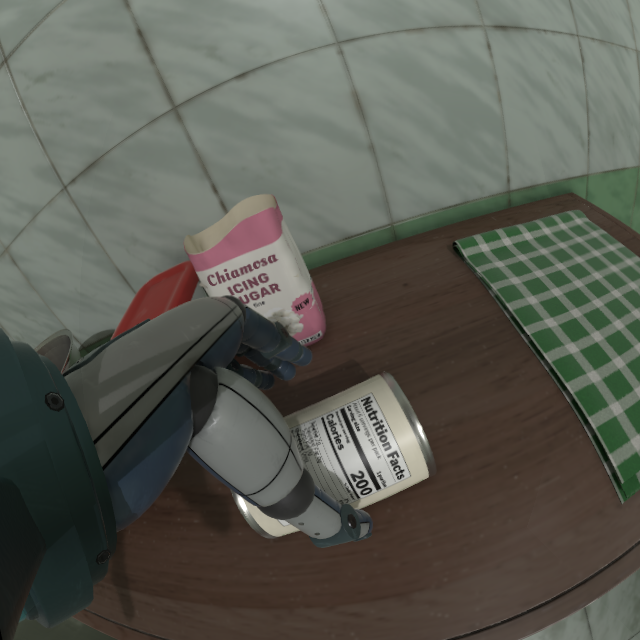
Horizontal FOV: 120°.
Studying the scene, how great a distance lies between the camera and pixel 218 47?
0.231 m

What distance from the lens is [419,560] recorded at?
14.3cm

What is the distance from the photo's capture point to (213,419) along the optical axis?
0.243 ft

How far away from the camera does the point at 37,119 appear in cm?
22.0

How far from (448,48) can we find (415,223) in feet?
0.825

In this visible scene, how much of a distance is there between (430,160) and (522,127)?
16.4cm

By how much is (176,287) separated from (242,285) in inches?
4.39

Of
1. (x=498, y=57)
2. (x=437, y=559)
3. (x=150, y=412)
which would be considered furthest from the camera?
(x=498, y=57)

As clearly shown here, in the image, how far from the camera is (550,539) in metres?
0.117

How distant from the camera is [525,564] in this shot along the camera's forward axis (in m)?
0.113

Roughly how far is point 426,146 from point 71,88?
1.539 feet

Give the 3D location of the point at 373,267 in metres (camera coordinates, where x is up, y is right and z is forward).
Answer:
(0.067, 0.068, 0.384)

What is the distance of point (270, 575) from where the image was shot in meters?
0.161

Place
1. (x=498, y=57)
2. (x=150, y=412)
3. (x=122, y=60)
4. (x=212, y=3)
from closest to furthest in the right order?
(x=150, y=412), (x=212, y=3), (x=122, y=60), (x=498, y=57)

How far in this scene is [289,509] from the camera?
8.6cm

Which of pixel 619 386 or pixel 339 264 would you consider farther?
pixel 339 264

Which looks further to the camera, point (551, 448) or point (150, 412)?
point (551, 448)

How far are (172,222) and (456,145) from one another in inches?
15.40

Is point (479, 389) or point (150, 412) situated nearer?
point (150, 412)

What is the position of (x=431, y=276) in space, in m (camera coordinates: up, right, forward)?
(0.050, 0.128, 0.335)

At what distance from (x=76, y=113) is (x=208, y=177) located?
215 millimetres

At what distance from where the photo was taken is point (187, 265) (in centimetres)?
34.4

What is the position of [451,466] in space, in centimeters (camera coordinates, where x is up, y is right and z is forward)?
(-10.2, 9.2, 18.3)
